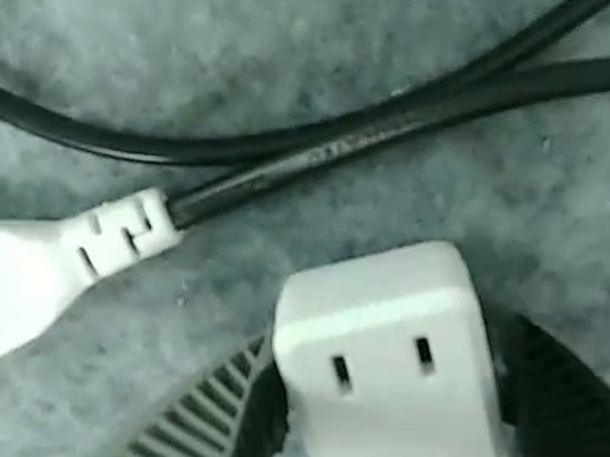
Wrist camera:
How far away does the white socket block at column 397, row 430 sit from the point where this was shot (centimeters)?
11 centimeters
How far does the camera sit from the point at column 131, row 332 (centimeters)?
13 centimeters
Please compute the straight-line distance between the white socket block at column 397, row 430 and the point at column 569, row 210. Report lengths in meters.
0.04 meters
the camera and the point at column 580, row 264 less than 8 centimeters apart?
no
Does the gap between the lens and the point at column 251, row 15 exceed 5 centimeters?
yes
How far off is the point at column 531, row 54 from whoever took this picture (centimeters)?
10 centimeters
